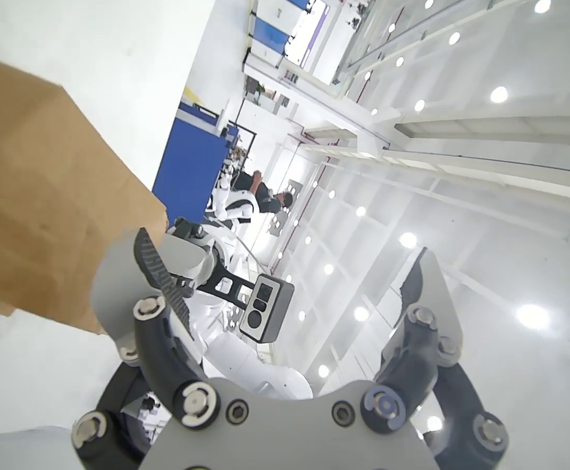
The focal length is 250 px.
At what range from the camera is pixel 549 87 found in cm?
491.9

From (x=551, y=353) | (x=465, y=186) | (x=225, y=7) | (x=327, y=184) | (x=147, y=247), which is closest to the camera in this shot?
(x=147, y=247)

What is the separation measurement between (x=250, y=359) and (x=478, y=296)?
832.8cm

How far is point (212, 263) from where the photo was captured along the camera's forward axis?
28.7 centimetres

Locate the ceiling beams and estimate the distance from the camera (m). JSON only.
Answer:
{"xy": [486, 160], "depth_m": 5.553}

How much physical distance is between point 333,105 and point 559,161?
563.9 centimetres

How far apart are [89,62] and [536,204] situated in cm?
817.2

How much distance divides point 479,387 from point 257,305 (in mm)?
8729

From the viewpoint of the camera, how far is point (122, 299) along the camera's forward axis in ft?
0.257

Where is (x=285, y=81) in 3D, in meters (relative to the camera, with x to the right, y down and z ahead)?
(0.022, -4.389, 7.120)

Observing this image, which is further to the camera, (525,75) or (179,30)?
(525,75)

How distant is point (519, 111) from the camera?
16.978 feet

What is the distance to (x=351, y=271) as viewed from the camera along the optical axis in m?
9.232

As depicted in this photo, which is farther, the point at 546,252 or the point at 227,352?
the point at 546,252

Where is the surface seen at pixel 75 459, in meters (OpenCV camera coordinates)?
(-0.287, 0.305, 0.304)

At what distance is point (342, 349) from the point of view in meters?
9.431

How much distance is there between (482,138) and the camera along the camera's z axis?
253.05 inches

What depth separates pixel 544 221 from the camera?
542.3cm
